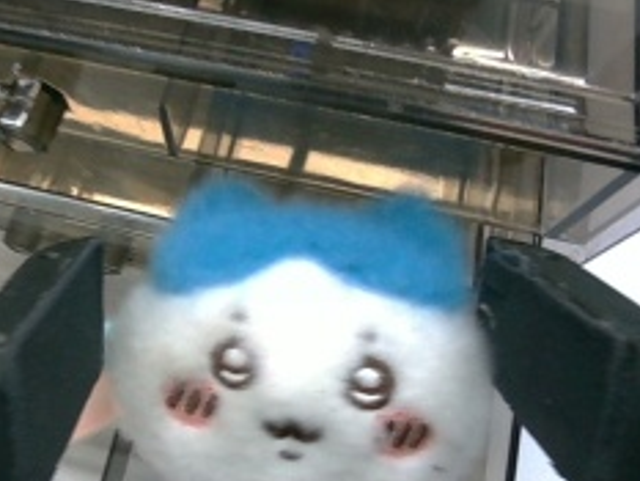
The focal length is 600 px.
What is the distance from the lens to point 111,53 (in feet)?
0.279

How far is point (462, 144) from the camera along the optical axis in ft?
0.292

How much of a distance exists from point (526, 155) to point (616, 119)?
0.040ft

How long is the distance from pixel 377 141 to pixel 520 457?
116 millimetres

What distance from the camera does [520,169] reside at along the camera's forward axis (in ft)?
0.306

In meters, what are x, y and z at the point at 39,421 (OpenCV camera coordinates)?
(-0.032, 0.021, 0.065)

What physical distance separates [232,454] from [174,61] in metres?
0.056

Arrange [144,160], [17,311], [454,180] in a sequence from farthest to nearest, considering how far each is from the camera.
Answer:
1. [144,160]
2. [454,180]
3. [17,311]

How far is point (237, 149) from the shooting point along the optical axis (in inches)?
3.58

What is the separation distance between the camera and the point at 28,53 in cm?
8.9

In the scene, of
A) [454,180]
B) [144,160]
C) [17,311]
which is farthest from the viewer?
[144,160]

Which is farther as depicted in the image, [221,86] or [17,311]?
[221,86]

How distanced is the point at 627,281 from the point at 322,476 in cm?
14.7

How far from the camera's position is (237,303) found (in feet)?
0.251

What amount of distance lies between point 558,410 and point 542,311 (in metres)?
0.012

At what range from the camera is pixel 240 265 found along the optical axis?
79mm

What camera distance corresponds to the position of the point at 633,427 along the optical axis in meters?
0.070

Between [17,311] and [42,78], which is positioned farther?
[42,78]

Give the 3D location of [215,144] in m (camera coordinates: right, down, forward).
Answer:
(-0.016, -0.015, 0.092)

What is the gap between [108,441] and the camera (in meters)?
0.159

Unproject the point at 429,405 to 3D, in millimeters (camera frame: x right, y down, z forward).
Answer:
(14, 22, 81)

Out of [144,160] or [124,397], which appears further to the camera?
[144,160]

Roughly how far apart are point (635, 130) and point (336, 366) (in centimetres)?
5.2
